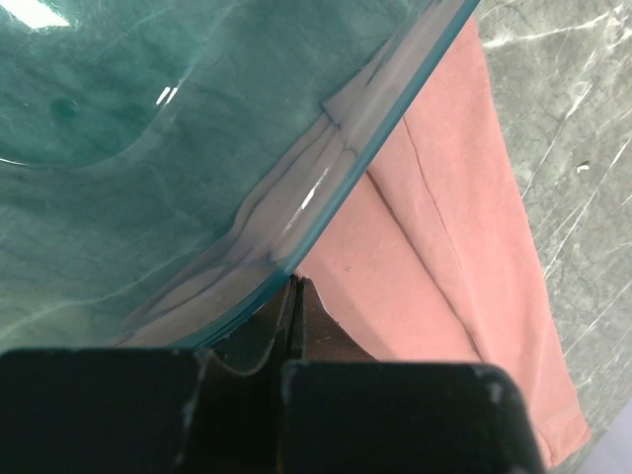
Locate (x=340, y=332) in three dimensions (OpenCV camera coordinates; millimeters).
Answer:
(6, 22, 92)

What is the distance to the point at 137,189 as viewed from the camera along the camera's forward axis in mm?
156

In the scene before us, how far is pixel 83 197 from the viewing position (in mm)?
147

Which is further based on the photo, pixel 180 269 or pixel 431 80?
pixel 431 80

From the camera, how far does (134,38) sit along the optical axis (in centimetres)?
13.7

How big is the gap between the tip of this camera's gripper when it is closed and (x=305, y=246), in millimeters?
47

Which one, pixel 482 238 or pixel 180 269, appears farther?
pixel 482 238

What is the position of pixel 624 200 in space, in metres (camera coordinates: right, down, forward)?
(0.308, -0.038, 0.380)

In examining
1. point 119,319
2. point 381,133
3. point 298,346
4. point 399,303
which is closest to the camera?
point 298,346

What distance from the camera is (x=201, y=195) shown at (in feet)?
0.557

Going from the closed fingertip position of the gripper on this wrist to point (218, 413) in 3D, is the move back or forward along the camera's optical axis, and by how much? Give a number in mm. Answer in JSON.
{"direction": "back", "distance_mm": 105}

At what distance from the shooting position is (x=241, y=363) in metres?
0.070

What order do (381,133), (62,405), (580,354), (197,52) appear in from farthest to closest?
1. (580,354)
2. (381,133)
3. (197,52)
4. (62,405)

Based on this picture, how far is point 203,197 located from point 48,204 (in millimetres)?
58

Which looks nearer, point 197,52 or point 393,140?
point 197,52

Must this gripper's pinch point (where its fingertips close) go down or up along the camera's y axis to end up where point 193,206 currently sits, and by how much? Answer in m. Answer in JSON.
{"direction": "up", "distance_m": 0.032}

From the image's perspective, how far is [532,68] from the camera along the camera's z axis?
0.806 ft

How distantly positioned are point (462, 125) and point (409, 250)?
0.081m

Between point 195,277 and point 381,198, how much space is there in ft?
0.361

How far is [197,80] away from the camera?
0.152m

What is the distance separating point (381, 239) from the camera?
0.230 m

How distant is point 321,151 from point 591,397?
61.3 cm

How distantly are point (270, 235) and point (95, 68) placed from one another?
0.094 m

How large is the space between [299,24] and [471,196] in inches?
6.06

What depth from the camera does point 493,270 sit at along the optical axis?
29.7 cm

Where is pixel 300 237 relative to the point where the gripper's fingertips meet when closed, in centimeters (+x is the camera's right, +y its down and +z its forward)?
(-0.1, -1.9, 3.9)

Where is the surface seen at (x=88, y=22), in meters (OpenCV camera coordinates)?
(-0.076, -0.073, 0.129)
